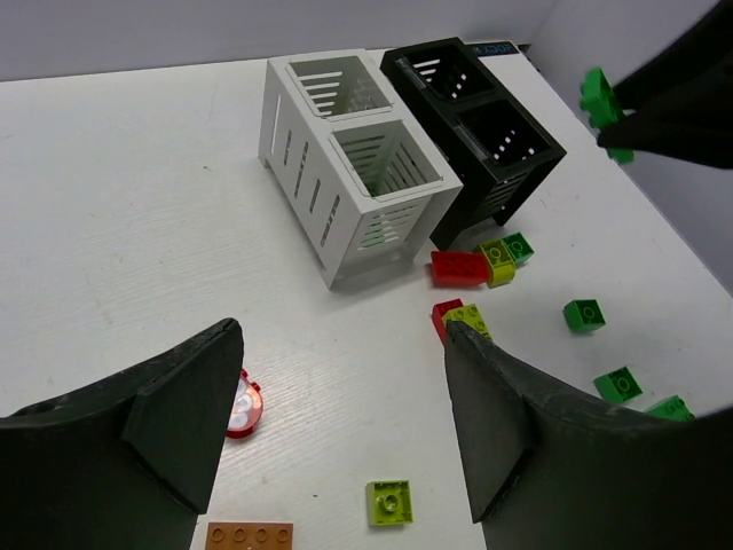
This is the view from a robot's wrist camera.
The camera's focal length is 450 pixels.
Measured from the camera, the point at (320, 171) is 39 cm away.
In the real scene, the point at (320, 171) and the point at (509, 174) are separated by 18 cm, point to point.
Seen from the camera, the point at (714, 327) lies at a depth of 57 cm.
